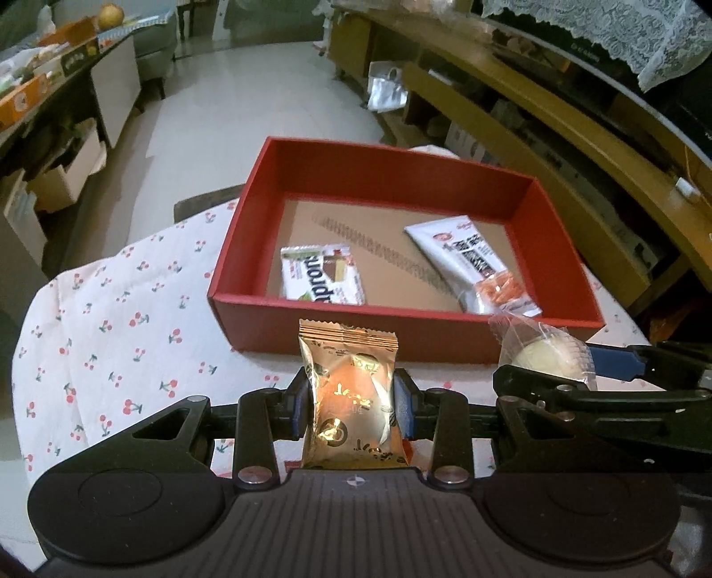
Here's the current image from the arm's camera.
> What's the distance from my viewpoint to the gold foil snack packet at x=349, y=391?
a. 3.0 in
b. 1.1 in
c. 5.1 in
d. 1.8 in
c. 5.1 in
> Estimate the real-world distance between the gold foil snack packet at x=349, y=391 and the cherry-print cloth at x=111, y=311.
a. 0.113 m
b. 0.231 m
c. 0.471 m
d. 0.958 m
b. 0.231 m
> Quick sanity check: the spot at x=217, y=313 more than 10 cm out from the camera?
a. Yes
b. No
a. Yes
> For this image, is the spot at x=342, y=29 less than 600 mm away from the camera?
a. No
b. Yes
a. No
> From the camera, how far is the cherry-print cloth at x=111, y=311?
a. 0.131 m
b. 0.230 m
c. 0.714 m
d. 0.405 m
b. 0.230 m
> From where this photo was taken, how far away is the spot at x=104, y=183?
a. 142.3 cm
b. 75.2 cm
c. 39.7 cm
b. 75.2 cm
